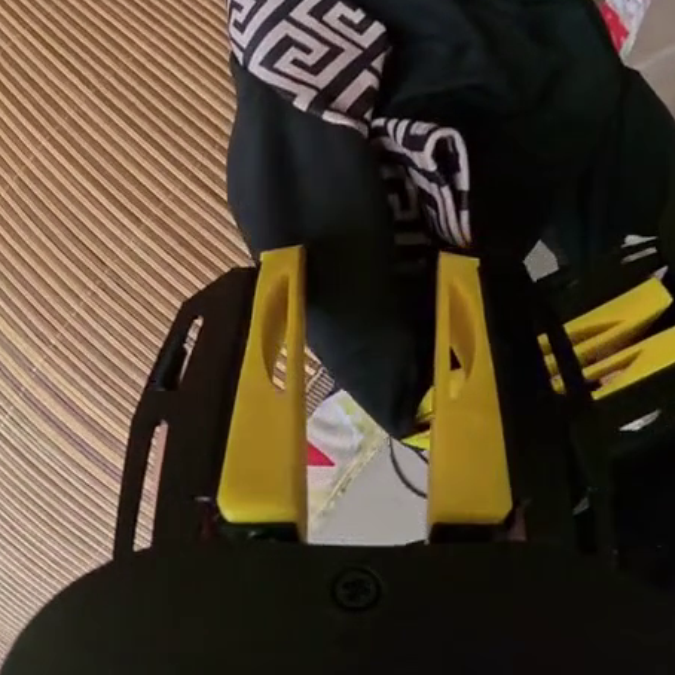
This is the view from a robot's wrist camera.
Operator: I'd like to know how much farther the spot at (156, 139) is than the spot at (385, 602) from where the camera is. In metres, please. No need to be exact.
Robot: Looks like 0.17 m.
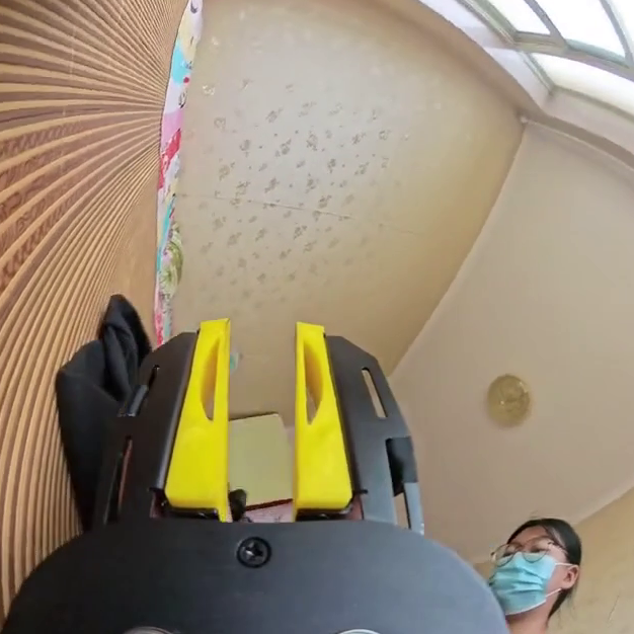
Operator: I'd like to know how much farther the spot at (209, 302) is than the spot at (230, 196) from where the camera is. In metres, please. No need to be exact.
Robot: Looks like 0.47 m.
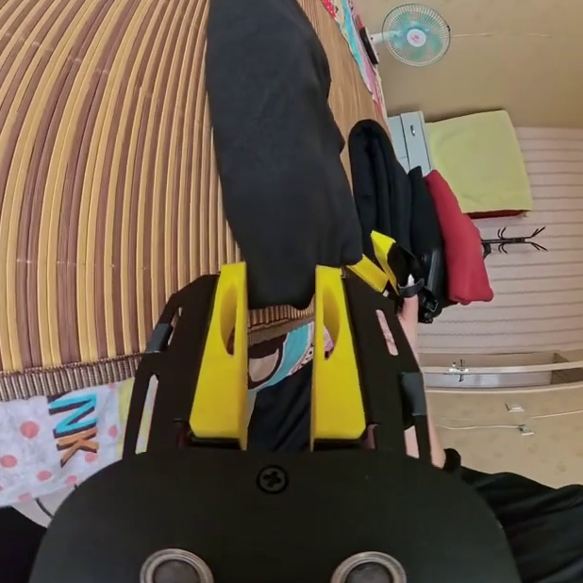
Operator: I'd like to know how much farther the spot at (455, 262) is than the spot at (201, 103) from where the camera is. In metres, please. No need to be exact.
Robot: Looks like 0.53 m.
